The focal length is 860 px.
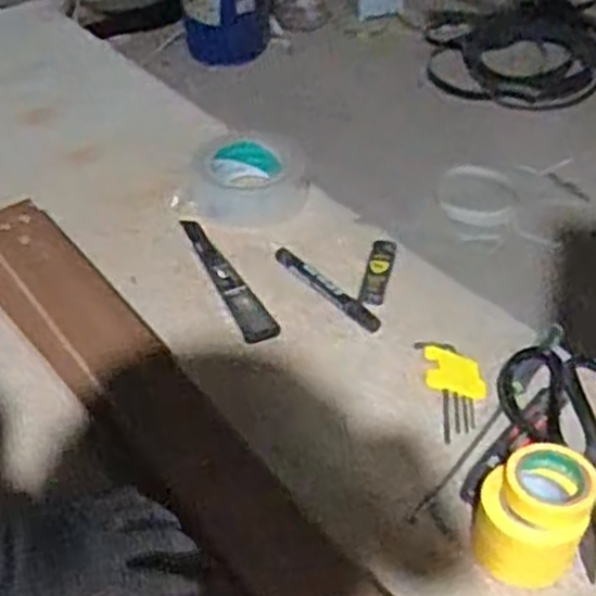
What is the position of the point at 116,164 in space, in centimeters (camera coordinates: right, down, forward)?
(-19.7, -14.3, 93.2)

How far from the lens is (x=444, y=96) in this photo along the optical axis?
2.835 metres

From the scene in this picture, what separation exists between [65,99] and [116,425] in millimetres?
529

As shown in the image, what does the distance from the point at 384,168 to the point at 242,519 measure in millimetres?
1893

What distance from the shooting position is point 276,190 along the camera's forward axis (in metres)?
0.867

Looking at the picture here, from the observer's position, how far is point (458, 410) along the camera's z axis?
670 millimetres

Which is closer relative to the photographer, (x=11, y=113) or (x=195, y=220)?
(x=195, y=220)

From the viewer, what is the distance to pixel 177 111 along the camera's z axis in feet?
3.212

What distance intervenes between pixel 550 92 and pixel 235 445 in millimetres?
2309

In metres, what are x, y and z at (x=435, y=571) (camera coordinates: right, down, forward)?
(0.092, 0.185, 0.571)

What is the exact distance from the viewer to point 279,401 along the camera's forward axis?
0.674 m

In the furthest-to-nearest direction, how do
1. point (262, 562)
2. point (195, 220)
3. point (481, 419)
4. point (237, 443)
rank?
point (195, 220) > point (481, 419) > point (237, 443) > point (262, 562)

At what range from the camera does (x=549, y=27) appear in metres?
2.651

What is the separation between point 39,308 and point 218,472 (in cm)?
25.6

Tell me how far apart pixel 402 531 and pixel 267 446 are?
117 mm

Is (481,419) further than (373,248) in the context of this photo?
No

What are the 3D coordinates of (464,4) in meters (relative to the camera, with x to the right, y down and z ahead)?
(0.505, -0.896, 2.805)

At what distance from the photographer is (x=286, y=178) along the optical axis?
0.867m

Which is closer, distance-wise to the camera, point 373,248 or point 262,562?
point 262,562

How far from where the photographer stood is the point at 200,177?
2.940 feet

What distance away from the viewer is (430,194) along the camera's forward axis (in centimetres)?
230.6

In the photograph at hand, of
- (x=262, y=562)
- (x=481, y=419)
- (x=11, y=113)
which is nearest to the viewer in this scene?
(x=262, y=562)

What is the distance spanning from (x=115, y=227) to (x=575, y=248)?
5.284 feet
